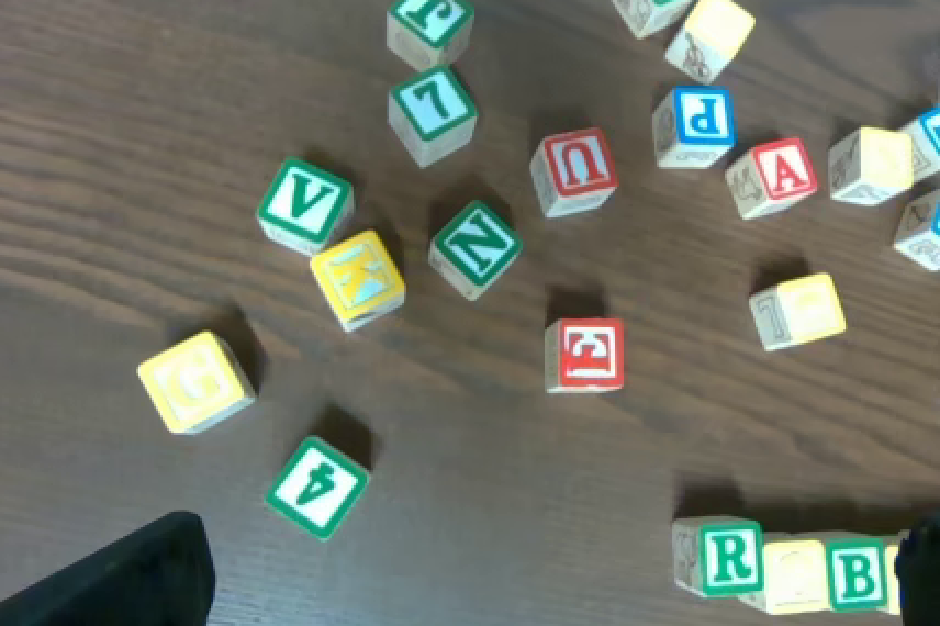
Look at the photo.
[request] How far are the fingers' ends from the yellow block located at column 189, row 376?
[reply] 227mm
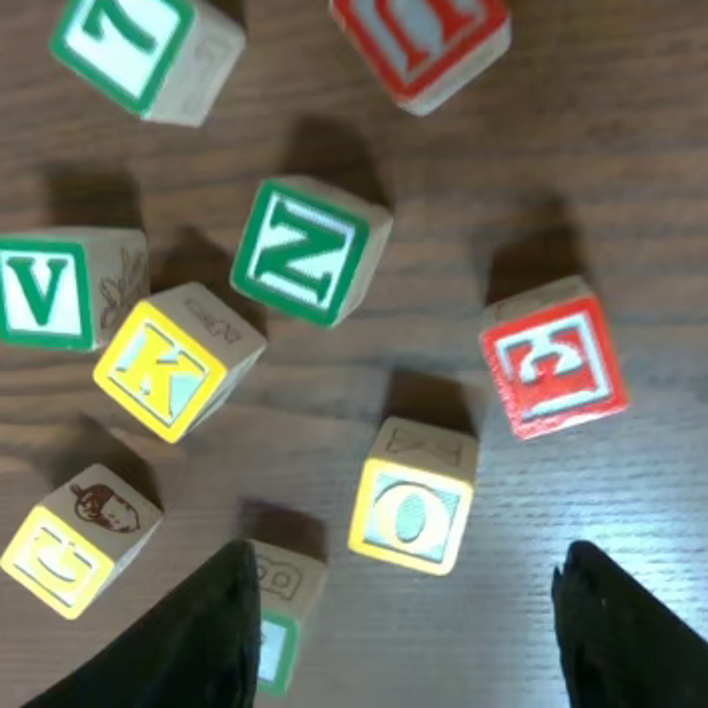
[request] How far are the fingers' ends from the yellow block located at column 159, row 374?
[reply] 106mm
